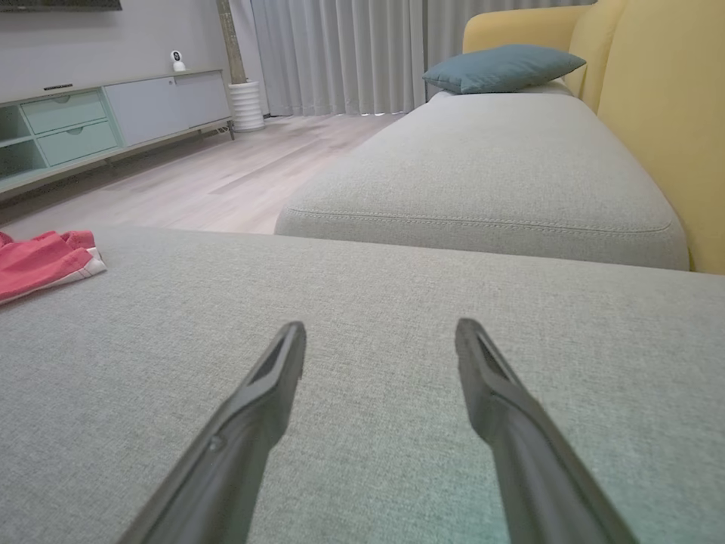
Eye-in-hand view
Relative to the camera, the surface at column 170, row 146 is deeper than the blue pillow located at column 504, row 67 by 5.3 feet.
Relative to the camera, the surface at column 291, row 61 is deeper than the surface at column 124, row 67 by 3.8 feet.
Relative to the camera, the surface at column 134, row 64 is deeper than the surface at column 31, row 502 by 8.1 feet.
Relative to the camera, the surface at column 276, row 43 is deeper than the surface at column 611, row 316 by 11.4 feet.
The actual distance between the surface at column 134, row 64 and the blue pillow located at column 504, row 67 is close to 8.1 feet.
